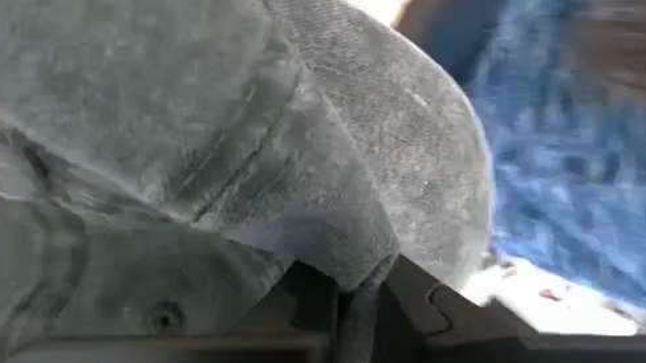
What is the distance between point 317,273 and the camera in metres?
0.080

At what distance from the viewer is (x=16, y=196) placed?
4.95 inches

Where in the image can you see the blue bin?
(598,188)

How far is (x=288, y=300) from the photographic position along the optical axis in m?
0.070

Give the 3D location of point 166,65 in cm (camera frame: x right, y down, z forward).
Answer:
(-3.5, -2.6, 9.5)

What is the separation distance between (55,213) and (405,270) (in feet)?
0.362

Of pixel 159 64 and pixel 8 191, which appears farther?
pixel 8 191

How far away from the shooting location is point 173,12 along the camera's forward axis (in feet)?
0.302

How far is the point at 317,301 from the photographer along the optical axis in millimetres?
69

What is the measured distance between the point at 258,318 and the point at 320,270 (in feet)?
0.066

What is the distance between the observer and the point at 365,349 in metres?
0.086

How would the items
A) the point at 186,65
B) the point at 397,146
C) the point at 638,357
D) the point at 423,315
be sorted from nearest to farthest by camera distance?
the point at 638,357 < the point at 423,315 < the point at 186,65 < the point at 397,146

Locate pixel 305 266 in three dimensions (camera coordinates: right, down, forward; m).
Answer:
(-0.003, 0.017, 0.083)

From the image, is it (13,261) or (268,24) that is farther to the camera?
(13,261)

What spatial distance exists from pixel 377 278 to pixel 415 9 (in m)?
0.190

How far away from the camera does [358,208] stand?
9.3cm

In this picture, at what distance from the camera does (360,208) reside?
0.093 metres
